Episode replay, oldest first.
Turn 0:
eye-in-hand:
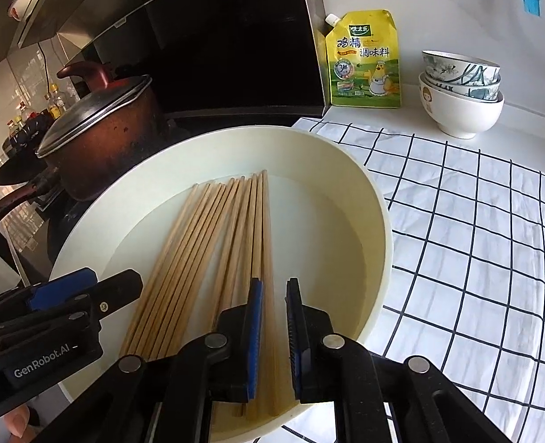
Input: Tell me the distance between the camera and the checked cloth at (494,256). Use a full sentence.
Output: The checked cloth at (494,256) is at a depth of 193 millimetres.
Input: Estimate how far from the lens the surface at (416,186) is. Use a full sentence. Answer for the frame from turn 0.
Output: From the look of it, the surface at (416,186) is 275 millimetres from the camera.
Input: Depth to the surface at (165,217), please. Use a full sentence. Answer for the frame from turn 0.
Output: Along the camera's viewing axis, the surface at (165,217) is 294 millimetres out.
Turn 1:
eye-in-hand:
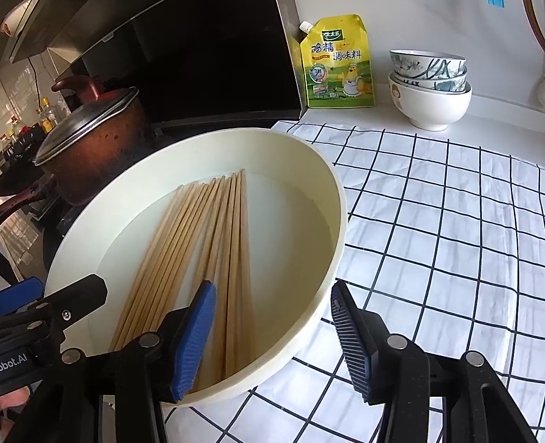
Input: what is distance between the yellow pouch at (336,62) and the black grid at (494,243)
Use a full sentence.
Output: As the crow flies, the yellow pouch at (336,62) to the black grid at (494,243) is 390 millimetres.
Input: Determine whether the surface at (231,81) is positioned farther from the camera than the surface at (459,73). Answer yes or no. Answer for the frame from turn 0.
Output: Yes
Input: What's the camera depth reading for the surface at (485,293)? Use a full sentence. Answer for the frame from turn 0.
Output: The image puts the surface at (485,293) at a depth of 174 millimetres.
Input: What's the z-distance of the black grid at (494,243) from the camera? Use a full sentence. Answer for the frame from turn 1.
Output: The scene depth at the black grid at (494,243) is 205 millimetres.
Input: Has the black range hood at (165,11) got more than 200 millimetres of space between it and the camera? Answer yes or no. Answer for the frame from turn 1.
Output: Yes
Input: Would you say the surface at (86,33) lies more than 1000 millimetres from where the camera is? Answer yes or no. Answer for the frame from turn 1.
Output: No
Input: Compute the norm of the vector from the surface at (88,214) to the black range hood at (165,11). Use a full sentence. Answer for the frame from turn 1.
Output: The surface at (88,214) and the black range hood at (165,11) are 423 millimetres apart.
